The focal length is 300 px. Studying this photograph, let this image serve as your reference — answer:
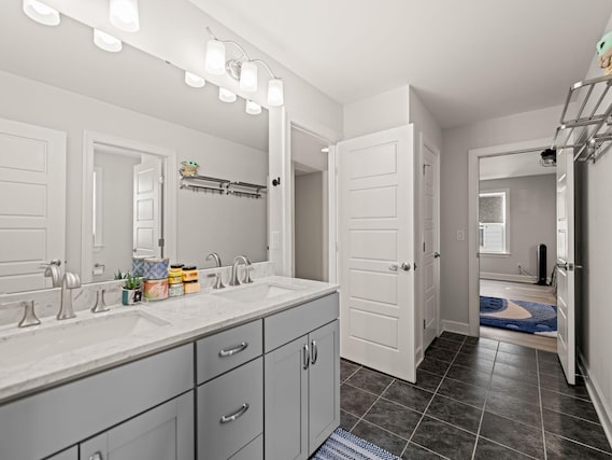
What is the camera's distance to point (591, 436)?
1.80m

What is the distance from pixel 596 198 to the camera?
82.3 inches

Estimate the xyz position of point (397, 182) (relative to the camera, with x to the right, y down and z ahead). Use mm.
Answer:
(736, -383, 2463)

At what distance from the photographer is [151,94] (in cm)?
145

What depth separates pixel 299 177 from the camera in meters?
3.31

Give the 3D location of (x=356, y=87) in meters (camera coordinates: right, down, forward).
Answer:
(0.43, -1.22, 2.59)

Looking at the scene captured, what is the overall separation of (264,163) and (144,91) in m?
0.85

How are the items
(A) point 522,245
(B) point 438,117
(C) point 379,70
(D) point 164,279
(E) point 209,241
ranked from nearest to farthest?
(D) point 164,279 < (E) point 209,241 < (C) point 379,70 < (B) point 438,117 < (A) point 522,245

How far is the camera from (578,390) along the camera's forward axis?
2.28 metres

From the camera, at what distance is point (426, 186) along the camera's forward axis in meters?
3.02

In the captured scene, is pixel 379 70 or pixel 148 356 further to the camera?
pixel 379 70

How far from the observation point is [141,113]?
1399 millimetres

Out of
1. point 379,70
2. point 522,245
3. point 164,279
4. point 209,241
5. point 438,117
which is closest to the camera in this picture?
point 164,279

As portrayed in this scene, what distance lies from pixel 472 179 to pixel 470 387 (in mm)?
2168

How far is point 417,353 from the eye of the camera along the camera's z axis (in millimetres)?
2677

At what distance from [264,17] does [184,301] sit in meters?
1.63

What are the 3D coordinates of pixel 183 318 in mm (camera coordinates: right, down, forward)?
(-472, 338, 1132)

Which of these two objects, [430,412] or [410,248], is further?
[410,248]

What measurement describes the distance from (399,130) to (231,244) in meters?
1.60

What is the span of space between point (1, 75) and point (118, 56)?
462mm

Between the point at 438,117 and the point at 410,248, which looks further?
the point at 438,117

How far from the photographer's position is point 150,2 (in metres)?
1.40

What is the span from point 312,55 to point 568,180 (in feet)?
6.92
